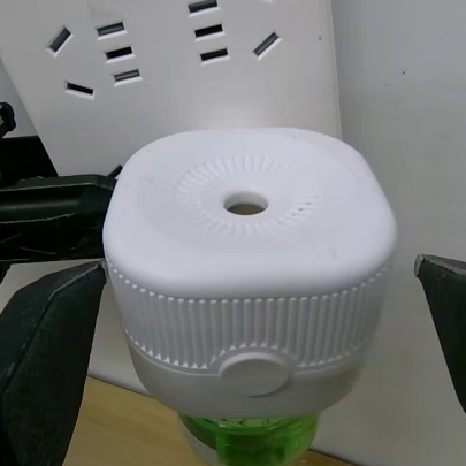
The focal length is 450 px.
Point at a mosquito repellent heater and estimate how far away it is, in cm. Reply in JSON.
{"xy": [246, 250], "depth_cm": 7.8}
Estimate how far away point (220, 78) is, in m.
0.11
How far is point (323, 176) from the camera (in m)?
0.10
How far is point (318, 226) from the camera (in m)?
0.08
